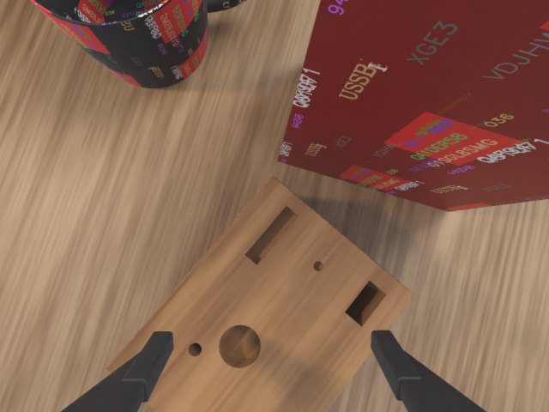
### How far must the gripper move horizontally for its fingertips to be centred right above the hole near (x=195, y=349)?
0.039 metres

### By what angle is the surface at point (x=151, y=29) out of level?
88°

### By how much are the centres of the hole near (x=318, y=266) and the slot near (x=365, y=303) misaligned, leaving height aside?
0.031 metres

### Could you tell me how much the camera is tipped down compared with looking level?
84°

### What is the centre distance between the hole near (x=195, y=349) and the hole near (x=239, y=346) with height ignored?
0.022 metres

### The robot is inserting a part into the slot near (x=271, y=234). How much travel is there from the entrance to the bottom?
0.007 metres

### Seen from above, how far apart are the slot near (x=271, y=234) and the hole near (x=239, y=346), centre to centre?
0.057 metres

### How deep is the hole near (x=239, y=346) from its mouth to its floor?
0.011 metres

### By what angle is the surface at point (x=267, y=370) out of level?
0°

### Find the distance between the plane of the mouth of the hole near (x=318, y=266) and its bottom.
0.003 metres

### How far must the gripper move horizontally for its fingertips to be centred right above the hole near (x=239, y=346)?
0.019 metres

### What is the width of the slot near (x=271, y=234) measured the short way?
0.008 metres

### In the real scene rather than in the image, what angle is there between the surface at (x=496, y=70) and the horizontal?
90°

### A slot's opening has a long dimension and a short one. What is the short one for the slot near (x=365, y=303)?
0.011 metres

